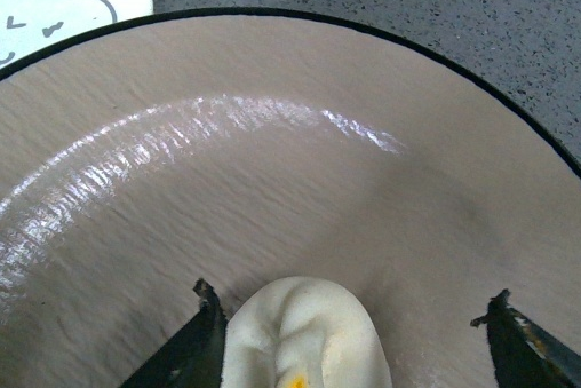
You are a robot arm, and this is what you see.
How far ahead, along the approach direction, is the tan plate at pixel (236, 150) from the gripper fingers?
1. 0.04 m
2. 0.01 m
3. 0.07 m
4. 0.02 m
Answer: 3
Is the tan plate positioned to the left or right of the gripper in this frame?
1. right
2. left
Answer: 2
